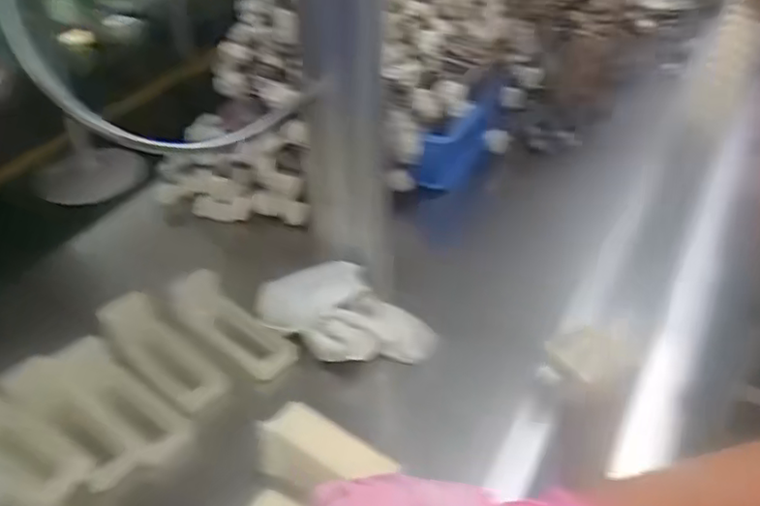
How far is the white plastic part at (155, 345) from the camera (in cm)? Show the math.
Edges: (111, 300), (211, 405)
Actual span ≈ 16.1 cm
Span in the image = √((211 − 111)² + (405 − 300)²) = 145 px
Focal length ≈ 660 px
Depth = focal length × actual span ÷ span in the image = 660 × 16.1 ÷ 145 = 73.3 cm
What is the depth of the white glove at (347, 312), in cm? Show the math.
Edges: (283, 276), (416, 363)
Actual span ≈ 17.9 cm
Span in the image = √((416 − 283)² + (363 − 276)²) = 159 px
Depth = focal length × actual span ÷ span in the image = 660 × 17.9 ÷ 159 = 74.3 cm
